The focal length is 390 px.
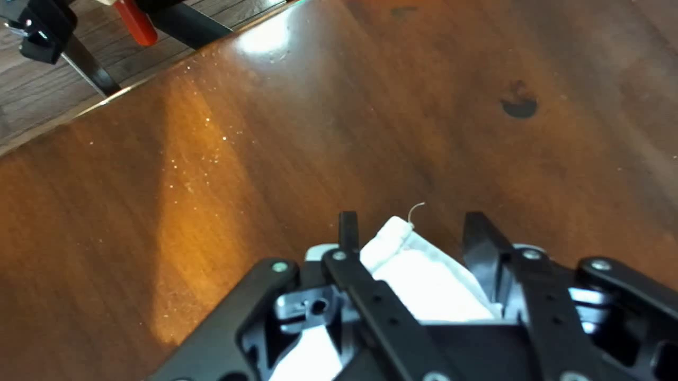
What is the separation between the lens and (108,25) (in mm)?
1002

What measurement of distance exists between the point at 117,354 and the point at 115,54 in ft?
3.41

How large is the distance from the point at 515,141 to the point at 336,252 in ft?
0.42

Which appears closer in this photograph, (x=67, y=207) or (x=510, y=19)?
(x=67, y=207)

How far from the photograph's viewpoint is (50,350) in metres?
0.17

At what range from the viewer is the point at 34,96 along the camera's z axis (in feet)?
3.11

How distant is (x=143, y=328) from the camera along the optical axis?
0.568ft

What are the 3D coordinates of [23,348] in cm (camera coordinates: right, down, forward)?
(-13.7, 6.7, 16.8)

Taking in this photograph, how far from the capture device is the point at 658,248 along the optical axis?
195mm

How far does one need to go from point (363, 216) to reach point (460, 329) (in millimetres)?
99

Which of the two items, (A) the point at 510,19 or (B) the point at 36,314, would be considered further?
(A) the point at 510,19

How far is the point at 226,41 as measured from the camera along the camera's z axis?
206 millimetres

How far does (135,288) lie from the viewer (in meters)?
0.18

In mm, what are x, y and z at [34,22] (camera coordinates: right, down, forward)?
(-198, -110, 252)

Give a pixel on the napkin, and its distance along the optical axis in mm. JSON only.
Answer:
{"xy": [424, 286], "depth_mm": 174}

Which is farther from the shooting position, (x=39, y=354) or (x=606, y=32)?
(x=606, y=32)

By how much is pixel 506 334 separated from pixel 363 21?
0.18 meters

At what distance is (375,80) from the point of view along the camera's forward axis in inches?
8.11
